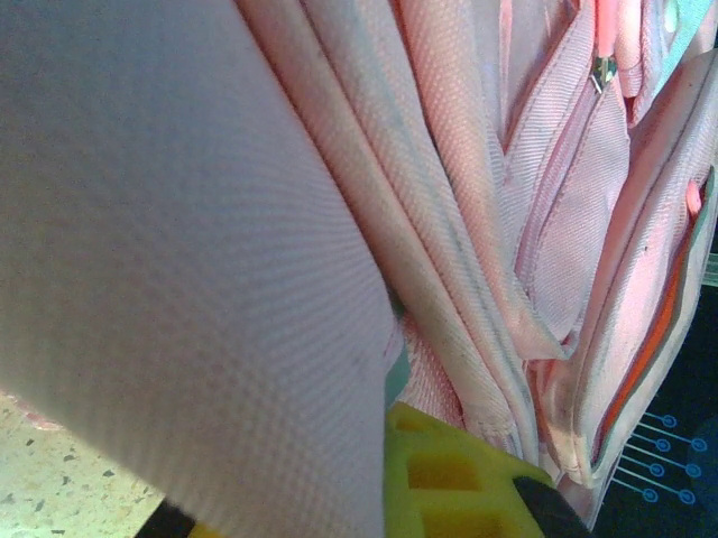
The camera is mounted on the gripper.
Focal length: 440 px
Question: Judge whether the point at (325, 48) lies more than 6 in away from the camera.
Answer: No

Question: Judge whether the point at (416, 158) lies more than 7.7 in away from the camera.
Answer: No

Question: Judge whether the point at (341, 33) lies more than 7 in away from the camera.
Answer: No

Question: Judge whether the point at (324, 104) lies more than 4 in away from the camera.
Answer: No

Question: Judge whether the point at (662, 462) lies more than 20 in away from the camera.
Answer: Yes

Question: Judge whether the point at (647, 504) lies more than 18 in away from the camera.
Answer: Yes

